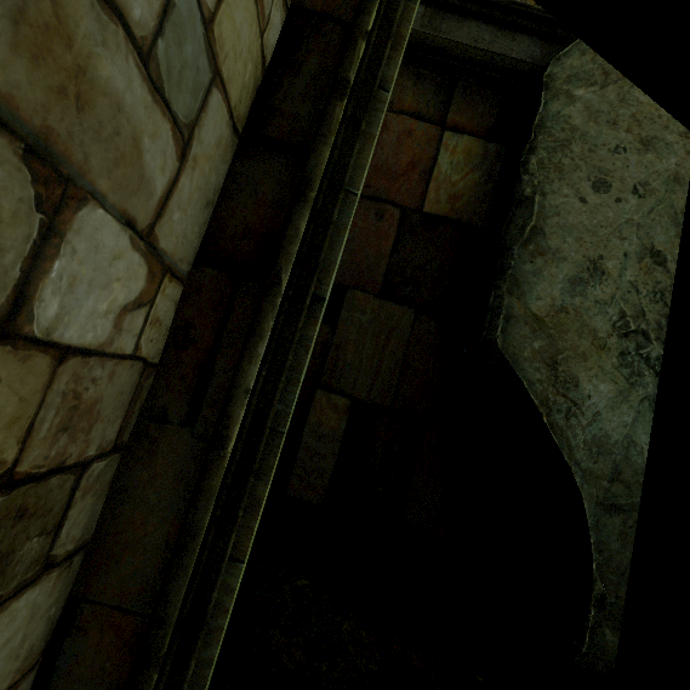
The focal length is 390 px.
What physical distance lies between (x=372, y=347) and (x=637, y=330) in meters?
2.51

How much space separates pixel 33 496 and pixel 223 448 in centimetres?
59

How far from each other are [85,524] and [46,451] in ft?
1.68

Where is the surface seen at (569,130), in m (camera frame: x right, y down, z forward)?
(2.40, -2.31, 4.20)

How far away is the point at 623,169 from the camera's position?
4.02 meters

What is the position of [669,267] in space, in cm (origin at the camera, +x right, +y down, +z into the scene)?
(311, -75, 385)

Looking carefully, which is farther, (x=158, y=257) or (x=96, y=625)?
(x=96, y=625)

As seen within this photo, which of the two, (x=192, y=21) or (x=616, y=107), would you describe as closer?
(x=192, y=21)

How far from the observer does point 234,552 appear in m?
1.59

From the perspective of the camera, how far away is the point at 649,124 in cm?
408

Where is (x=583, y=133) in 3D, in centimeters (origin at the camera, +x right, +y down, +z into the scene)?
(253, -225, 416)

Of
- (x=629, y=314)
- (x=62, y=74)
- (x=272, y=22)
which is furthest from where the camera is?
(x=629, y=314)

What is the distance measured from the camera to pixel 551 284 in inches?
154

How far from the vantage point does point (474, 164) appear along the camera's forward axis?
15.5 ft

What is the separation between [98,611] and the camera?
1425 millimetres

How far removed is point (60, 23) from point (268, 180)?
3.38 ft

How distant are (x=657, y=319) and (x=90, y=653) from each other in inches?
186

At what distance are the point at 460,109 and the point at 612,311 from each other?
9.87ft

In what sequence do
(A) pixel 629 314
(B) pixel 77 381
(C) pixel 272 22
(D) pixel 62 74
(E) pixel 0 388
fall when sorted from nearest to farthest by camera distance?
(D) pixel 62 74 → (E) pixel 0 388 → (B) pixel 77 381 → (C) pixel 272 22 → (A) pixel 629 314

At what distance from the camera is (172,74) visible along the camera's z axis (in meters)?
1.05

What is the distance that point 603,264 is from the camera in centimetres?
387

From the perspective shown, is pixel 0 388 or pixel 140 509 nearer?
pixel 0 388

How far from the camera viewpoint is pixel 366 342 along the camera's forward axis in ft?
14.3
